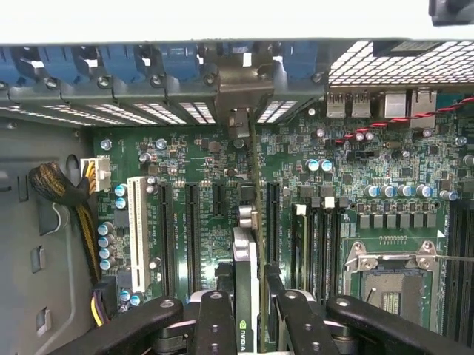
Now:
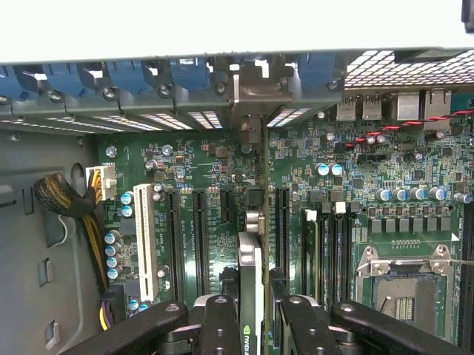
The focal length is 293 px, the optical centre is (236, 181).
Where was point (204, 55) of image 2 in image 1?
[191, 42]
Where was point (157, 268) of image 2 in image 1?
[149, 260]
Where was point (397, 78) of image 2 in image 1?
[383, 76]
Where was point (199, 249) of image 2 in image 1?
[191, 242]
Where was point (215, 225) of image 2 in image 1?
[207, 219]
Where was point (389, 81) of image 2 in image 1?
[376, 79]
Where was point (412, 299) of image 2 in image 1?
[398, 293]
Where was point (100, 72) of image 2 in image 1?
[95, 61]
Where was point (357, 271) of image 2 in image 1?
[345, 265]
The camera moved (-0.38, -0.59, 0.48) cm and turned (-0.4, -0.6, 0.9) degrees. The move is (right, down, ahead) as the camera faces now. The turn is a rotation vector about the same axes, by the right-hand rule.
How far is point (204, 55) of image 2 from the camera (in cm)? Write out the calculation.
Match in image 1: (191, 42)
Lens distortion: small
Without the rotation = (191, 42) rotated by (0.4, 0.6, -0.9) degrees = (192, 40)
Shift in y = 40 - 55 = -15 px
Pixels from centre = 40 - 181 = -141 px
Depth = (focal length * move down - pixels from centre * move ahead) / shift = (293 * (-0.59) - (-141) * 0.48) / (-15) = (-172.87 - (-67.68)) / (-15) = -105.19 / (-15) = 7.0 cm
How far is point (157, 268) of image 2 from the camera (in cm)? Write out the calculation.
Match in image 1: (149, 260)
Lens distortion: small
Without the rotation = (149, 260) rotated by (0.4, 0.6, -0.9) degrees = (154, 259)
Shift in y = 259 - 268 = -9 px, too small to triangulate
Depth by eye ~ 22.3 cm
